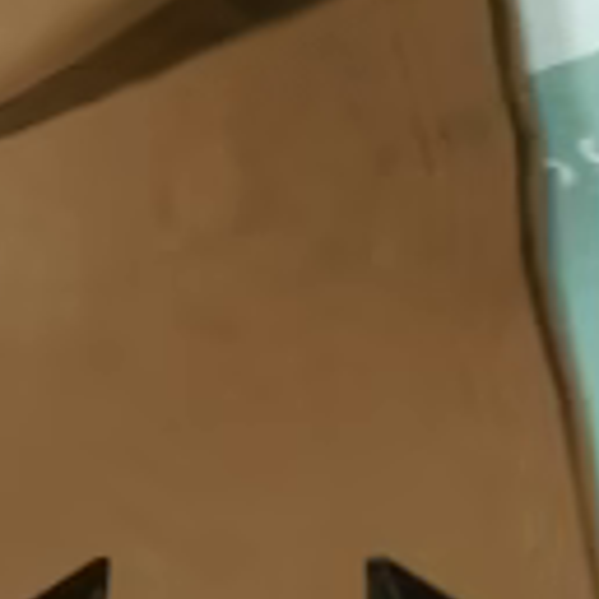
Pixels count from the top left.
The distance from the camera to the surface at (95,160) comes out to 28.9 cm.
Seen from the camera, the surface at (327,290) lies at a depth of 26.0 cm.
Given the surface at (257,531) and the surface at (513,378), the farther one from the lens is the surface at (257,531).
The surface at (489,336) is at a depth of 24.0 cm.
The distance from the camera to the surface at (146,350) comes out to 29.3 cm.
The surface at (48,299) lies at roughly 30.9 cm from the camera.
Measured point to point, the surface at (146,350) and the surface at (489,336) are 10.0 cm apart.
